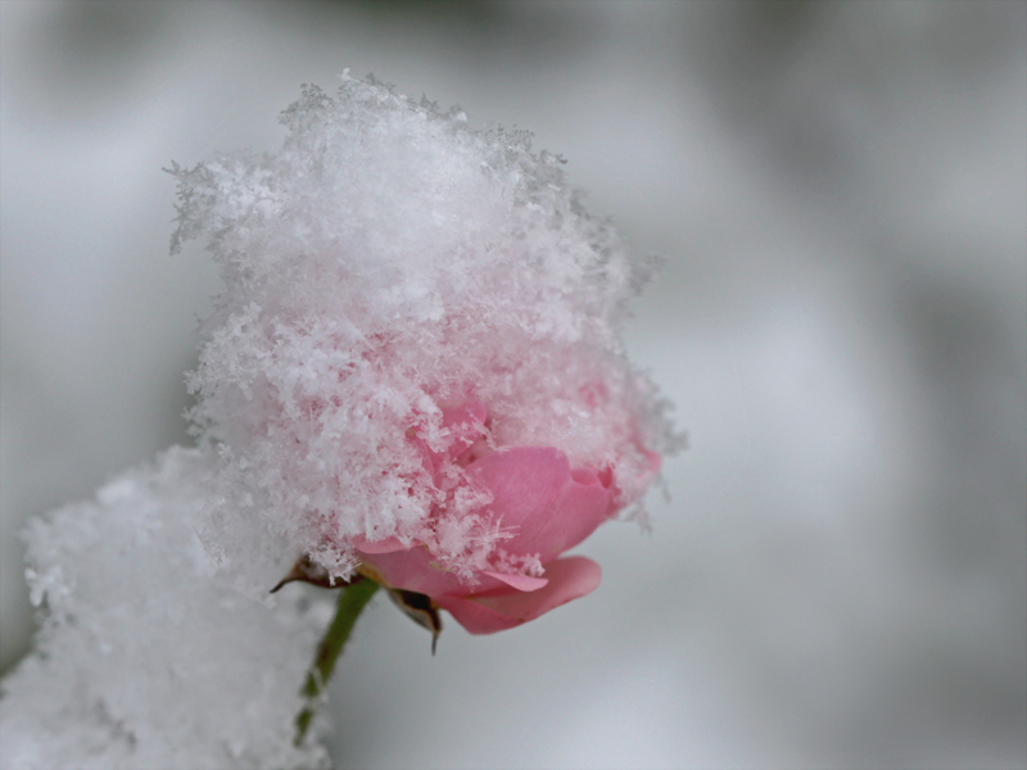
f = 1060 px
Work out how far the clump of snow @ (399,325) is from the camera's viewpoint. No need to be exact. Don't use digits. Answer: eight centimetres
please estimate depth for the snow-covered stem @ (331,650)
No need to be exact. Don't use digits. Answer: ten centimetres
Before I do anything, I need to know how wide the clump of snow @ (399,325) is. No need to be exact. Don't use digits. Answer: four centimetres
